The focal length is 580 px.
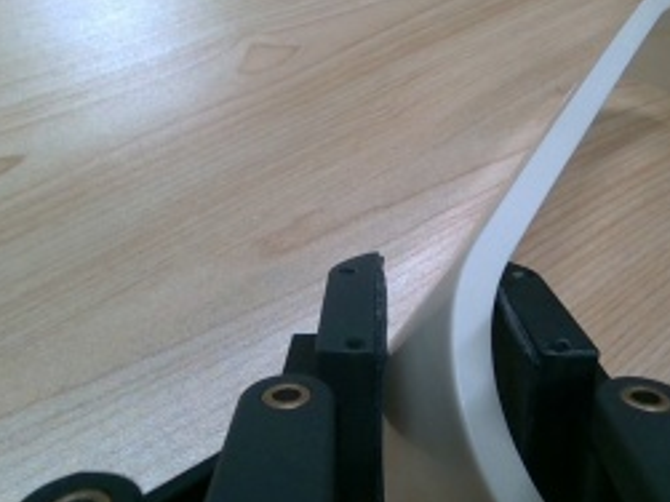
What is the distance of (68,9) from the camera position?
0.18 meters

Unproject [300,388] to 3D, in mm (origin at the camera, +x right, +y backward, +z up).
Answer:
(-4, -73, -17)

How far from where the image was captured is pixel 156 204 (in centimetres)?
14.6

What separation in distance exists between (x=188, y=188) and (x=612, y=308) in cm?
11.5

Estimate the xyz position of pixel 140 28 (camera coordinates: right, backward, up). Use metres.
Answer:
(-0.057, -0.179, 0.066)

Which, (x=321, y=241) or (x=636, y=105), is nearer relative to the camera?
(x=321, y=241)

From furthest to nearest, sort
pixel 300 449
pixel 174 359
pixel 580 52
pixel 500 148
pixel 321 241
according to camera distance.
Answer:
pixel 580 52
pixel 500 148
pixel 321 241
pixel 174 359
pixel 300 449

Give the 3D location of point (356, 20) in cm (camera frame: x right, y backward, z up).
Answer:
(0.7, -19.5, 7.7)

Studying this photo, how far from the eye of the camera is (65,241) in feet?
0.45

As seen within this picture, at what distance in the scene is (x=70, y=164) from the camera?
14.9 cm

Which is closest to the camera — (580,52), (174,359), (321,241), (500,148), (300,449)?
(300,449)

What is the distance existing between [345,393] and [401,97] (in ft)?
0.41

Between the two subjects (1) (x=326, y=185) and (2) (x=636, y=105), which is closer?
(1) (x=326, y=185)

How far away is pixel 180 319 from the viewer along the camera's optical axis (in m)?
0.13

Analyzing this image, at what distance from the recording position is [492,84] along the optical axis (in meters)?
0.19

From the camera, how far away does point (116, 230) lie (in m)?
0.14

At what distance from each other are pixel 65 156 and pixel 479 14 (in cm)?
14.5

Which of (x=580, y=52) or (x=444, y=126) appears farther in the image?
(x=580, y=52)

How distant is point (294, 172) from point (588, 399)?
0.10 metres

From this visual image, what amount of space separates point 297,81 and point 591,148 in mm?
94

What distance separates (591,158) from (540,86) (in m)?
0.03

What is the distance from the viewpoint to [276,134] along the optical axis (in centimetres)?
16.4

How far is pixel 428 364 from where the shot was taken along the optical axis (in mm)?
81
